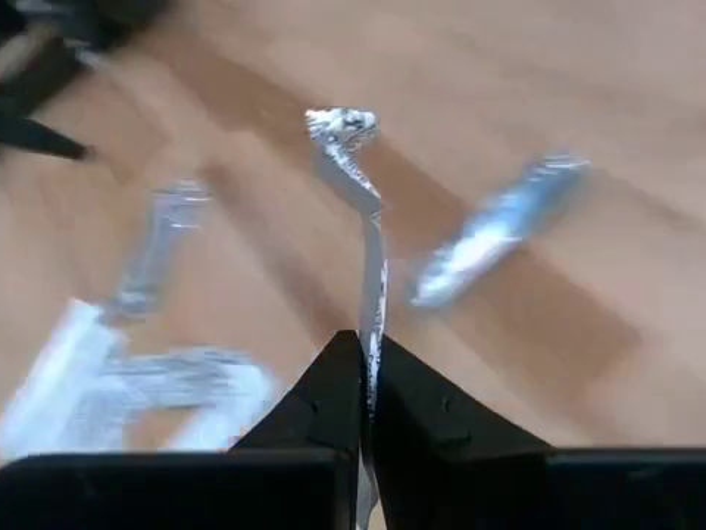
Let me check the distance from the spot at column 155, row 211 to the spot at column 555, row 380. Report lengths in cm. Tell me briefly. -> It comes to 23.8 cm.
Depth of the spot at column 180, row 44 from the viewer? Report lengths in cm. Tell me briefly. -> Depth: 37.1 cm.
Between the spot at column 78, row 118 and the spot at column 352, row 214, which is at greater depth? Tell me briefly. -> It would be the spot at column 78, row 118.
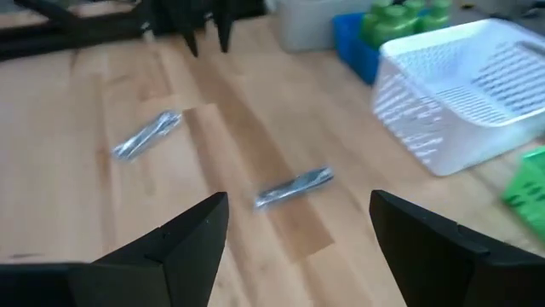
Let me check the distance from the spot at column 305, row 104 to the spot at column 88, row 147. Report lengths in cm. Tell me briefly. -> It comes to 26.5 cm.
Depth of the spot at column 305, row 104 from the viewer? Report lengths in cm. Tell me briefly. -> Depth: 37.0 cm.
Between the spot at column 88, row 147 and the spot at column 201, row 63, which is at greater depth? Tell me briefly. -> It would be the spot at column 201, row 63.
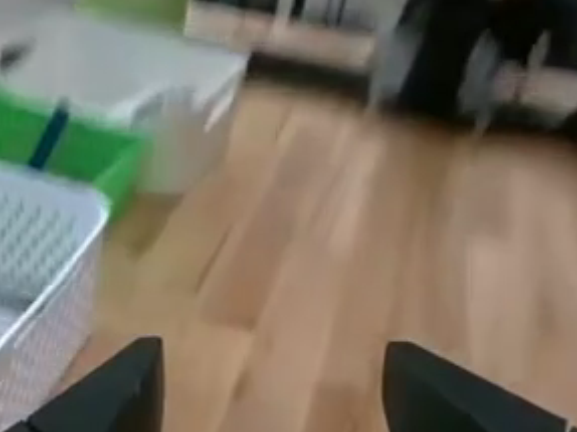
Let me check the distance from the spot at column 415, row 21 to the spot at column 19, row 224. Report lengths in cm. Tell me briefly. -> It comes to 44.7 cm.
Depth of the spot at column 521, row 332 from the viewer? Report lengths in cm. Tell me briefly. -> Depth: 44.0 cm.
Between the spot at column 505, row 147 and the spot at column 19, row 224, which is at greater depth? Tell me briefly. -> It would be the spot at column 505, row 147.
